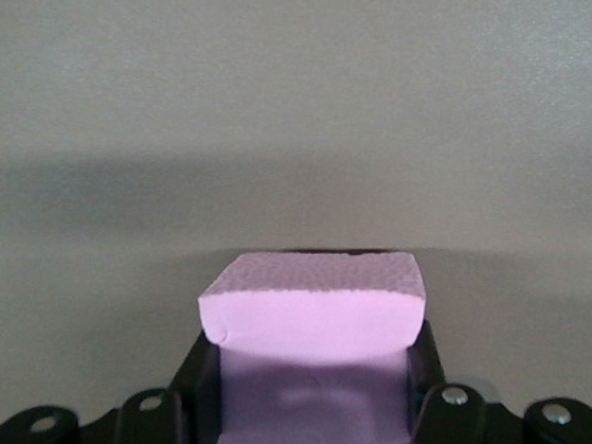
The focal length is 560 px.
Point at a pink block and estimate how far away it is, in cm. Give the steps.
Position in the image: (313, 348)
Edges: (221, 369), (405, 369)
Span in the image = 405 - 221 = 184 px
True span ≈ 4.5 cm
Distance = focal length × true span / span in the image = 560 × 4.5 / 184 = 13.7 cm
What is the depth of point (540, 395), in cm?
20.7
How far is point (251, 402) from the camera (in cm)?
13.4
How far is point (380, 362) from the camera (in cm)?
13.3
